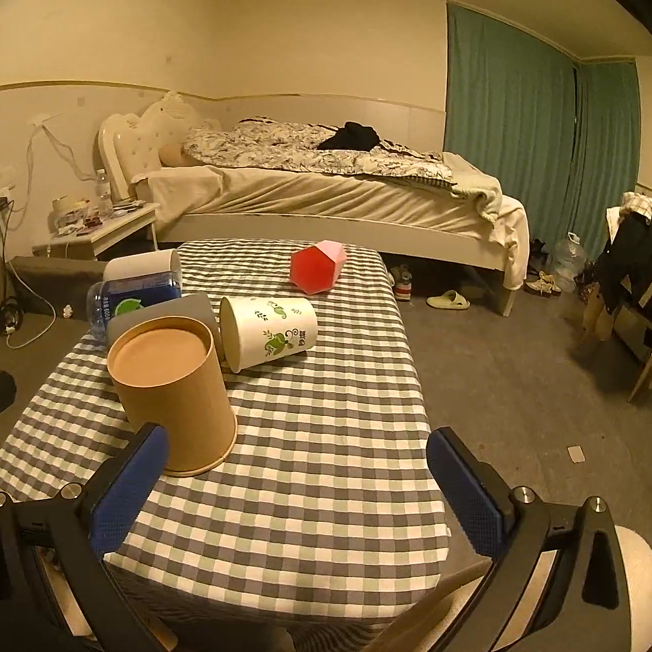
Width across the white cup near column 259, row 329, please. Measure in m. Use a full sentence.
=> To fit around the white cup near column 259, row 329, the fingers should spread 0.056 m.
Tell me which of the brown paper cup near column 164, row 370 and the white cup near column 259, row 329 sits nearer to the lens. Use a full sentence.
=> Comparing how far the brown paper cup near column 164, row 370 and the white cup near column 259, row 329 are from the camera, the nearer is the brown paper cup.
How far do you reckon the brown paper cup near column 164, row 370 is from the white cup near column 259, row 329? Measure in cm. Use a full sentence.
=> As the crow flies, the brown paper cup near column 164, row 370 to the white cup near column 259, row 329 is 10.2 cm.
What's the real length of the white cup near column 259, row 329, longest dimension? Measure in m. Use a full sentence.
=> The estimate for the length of the white cup near column 259, row 329 is 0.089 m.
